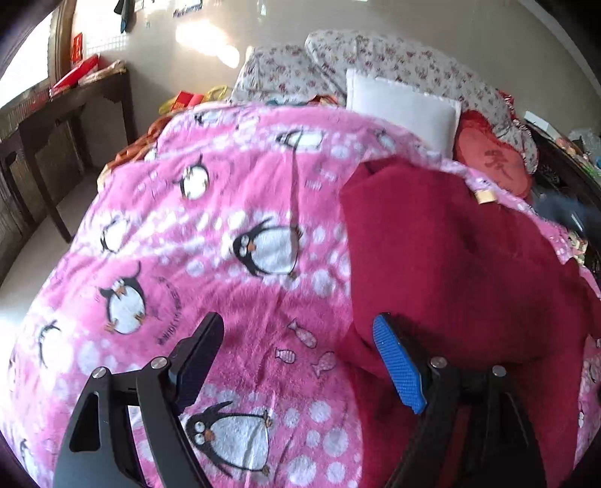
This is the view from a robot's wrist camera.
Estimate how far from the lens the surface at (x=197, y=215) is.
182 millimeters
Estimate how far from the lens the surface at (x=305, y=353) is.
139 millimeters
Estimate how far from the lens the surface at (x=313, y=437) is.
108 millimeters
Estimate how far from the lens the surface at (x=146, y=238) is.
174 millimeters
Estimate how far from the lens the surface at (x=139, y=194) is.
204 millimeters
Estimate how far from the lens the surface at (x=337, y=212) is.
177 millimeters
